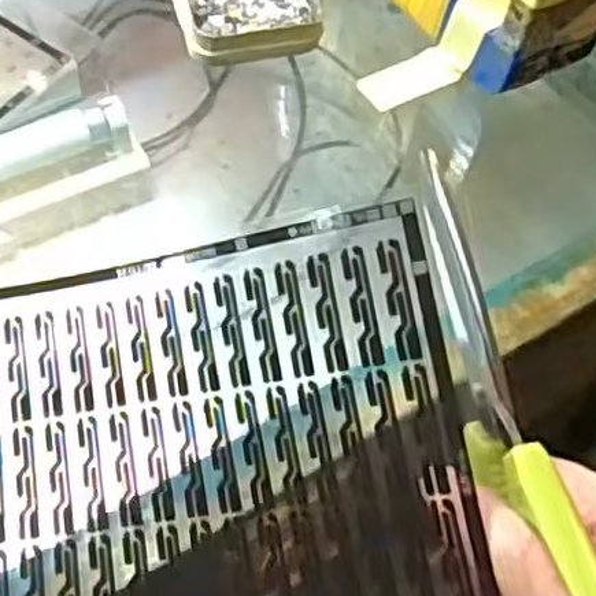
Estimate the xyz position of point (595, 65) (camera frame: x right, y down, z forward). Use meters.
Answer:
(0.204, -0.163, 0.624)

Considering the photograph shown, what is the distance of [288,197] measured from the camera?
0.56m

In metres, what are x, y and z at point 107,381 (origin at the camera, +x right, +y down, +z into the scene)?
(-0.074, 0.032, 0.333)

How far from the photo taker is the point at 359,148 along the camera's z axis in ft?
1.89

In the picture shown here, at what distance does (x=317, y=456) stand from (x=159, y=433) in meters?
0.06

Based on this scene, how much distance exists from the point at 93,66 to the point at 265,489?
14.78 inches

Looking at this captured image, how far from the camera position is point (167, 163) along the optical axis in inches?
22.05

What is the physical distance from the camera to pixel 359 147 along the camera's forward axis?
576 mm

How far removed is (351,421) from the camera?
0.997ft

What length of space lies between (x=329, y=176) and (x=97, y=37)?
7.59 inches

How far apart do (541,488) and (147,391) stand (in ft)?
0.49

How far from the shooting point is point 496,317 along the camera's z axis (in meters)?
0.34

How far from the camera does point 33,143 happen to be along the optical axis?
0.47 metres

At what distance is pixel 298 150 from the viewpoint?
57.9 cm

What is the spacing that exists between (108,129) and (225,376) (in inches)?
9.16

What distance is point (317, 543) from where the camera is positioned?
30.9 centimetres

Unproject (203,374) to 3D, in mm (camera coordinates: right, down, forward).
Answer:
(-36, 28, 323)
